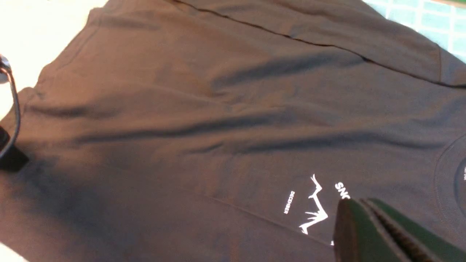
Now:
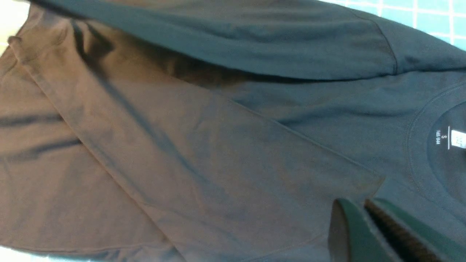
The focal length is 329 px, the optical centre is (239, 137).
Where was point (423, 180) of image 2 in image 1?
[448, 213]
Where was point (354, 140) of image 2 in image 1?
[381, 167]
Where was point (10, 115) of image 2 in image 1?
[59, 108]
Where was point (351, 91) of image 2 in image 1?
[381, 120]
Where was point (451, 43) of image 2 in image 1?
out of view
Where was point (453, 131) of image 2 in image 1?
out of view
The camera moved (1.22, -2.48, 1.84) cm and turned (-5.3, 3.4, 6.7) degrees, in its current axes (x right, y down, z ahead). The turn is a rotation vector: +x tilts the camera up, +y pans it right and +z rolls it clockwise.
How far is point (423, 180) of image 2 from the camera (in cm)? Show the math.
In image 1: (448, 213)
Lens distortion: small
With the camera's turn undone = (448, 213) rotated by (5.3, -3.4, -6.7) degrees = (424, 157)
Shift in y = 157 - 180 = -23 px
Pixels from centre = 157 - 137 = 20 px
Depth = (focal length · move down - pixels from centre · move ahead) / shift = (329 · (-2.48) - 20 · 1.84) / (-23) = (-815.92 - 36.8) / (-23) = -852.72 / (-23) = 37.1 cm
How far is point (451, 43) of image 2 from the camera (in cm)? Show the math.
In image 1: out of view, so can't triangulate
Depth ≈ 45.1 cm
